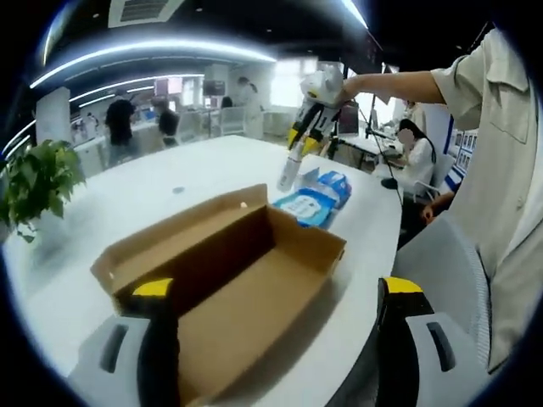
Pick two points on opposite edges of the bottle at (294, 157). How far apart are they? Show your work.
Actual size: about 12.6 cm
Edges: (282, 191), (302, 140)
Size in the image = sqrt((302 - 282)^2 + (191 - 140)^2) = 55 px
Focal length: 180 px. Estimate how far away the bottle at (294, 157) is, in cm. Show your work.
Depth = focal length * actual size / size in the image = 180 * 12.6 / 55 = 41.2 cm
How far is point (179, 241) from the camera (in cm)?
31.0
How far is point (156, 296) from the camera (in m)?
0.069
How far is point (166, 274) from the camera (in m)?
0.183
